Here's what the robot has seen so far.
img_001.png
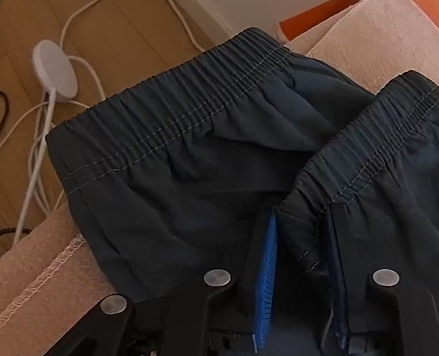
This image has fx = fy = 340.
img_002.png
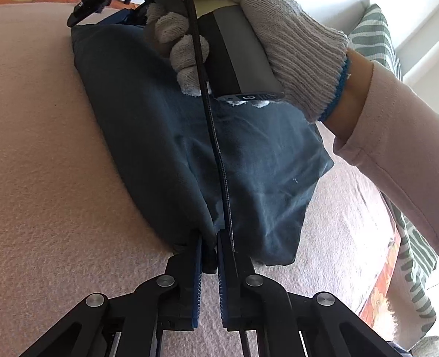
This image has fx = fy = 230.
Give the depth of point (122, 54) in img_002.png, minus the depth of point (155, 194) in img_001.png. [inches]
1.3

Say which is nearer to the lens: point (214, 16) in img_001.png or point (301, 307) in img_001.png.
point (301, 307) in img_001.png

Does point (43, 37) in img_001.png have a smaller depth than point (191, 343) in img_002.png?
No

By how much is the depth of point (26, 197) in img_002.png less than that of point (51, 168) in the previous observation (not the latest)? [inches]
13.8

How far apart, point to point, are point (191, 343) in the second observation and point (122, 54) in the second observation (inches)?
8.2

